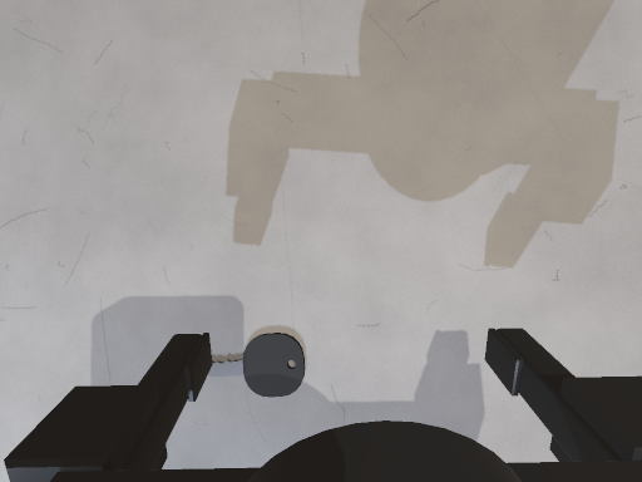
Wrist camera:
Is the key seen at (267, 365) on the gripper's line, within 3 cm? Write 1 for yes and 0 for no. 0
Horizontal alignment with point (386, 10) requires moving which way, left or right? right
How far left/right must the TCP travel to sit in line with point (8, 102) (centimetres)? left by 16.6 cm
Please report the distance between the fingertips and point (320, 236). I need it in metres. roughly 0.056 m
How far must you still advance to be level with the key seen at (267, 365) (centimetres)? roughly 3.0 cm
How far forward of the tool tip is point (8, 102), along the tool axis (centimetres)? roughly 8.4 cm
